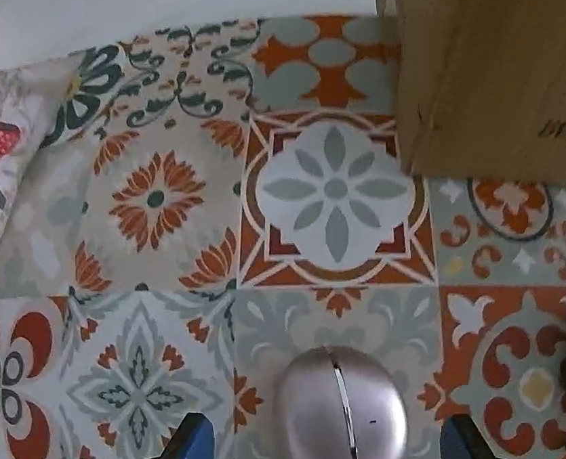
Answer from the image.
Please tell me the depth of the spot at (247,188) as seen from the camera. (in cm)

Approximately 20.6 cm

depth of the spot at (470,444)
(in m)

Approximately 0.083 m

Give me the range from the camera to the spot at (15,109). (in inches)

Approximately 8.2 in

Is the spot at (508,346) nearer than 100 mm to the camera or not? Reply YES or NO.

NO

